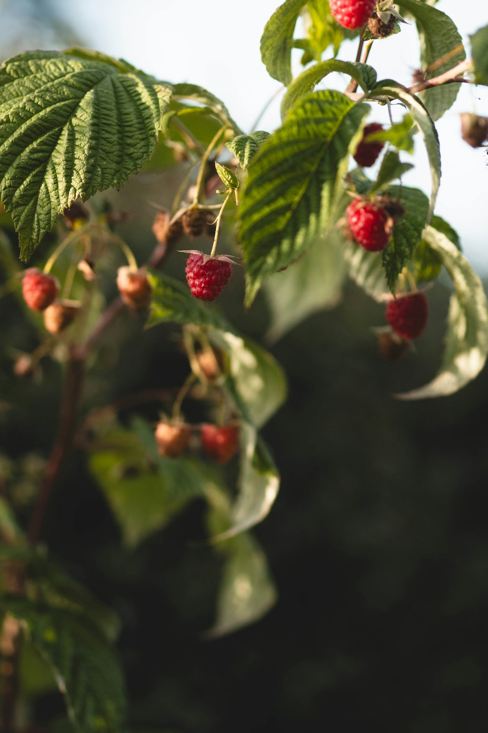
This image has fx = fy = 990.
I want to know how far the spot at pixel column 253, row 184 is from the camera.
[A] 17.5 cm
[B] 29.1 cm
B
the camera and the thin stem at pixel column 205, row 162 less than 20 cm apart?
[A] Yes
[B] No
B
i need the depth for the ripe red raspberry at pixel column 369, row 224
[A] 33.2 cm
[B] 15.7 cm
A
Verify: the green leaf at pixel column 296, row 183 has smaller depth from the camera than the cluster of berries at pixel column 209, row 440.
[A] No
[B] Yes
B
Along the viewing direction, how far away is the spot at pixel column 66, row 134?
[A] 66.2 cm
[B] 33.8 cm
B
